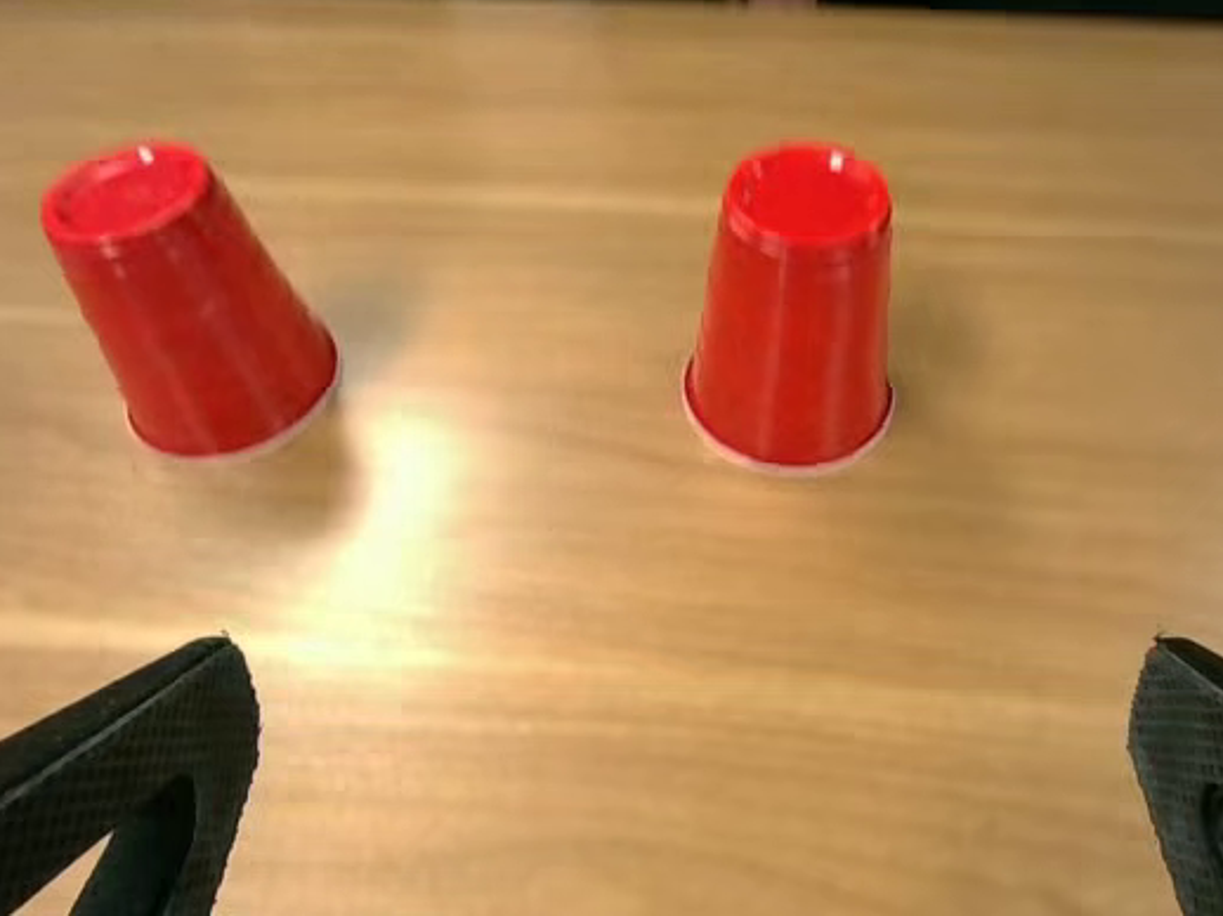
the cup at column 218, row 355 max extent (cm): 13.4
